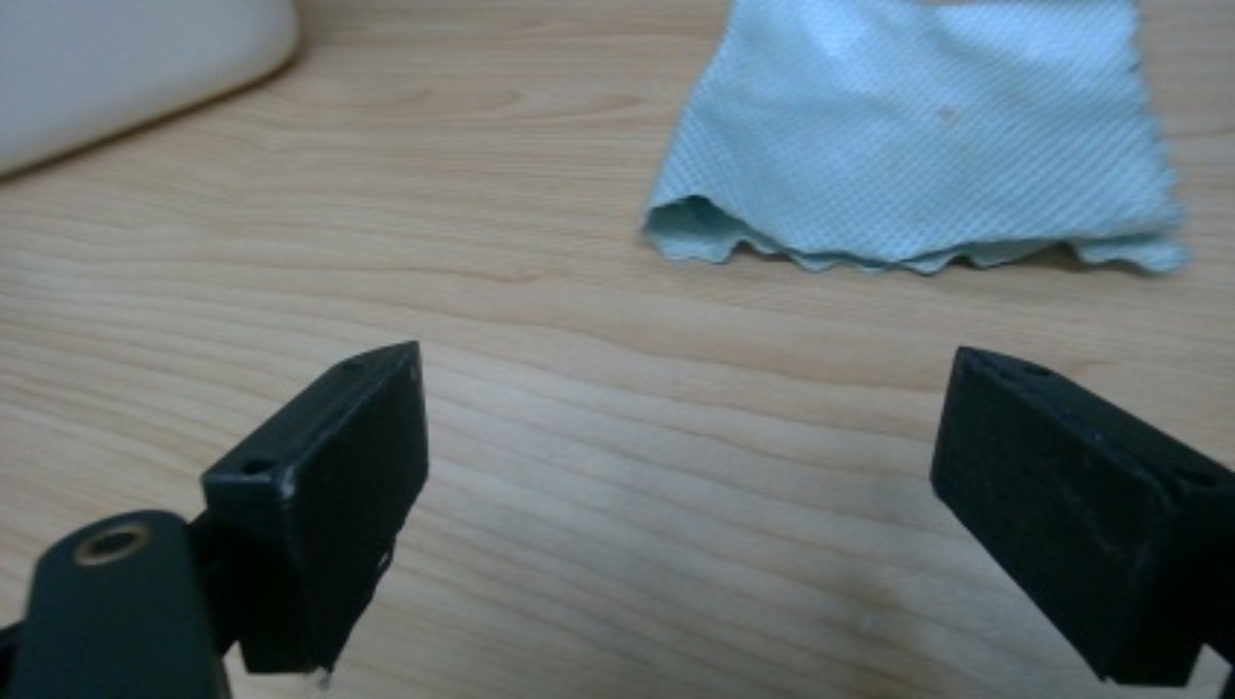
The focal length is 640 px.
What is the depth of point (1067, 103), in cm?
18.1
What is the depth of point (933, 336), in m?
0.146
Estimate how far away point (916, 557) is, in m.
0.116
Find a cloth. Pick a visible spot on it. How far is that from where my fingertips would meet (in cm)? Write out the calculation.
Where the fingertips would meet: at (666, 385), depth ≈ 11.2 cm
Cloth: at (916, 132), depth ≈ 18.5 cm
Ahead = object depth − fingertip depth = 18.5 − 11.2 = 7.3 cm
Right of the fingertips ≈ 7.9 cm
Down from the fingertips ≈ -7.0 cm
Straight-line distance = √(ahead² + right² + down²) = √(7.3² + 7.9² + (-7.0)²) = 12.8 cm
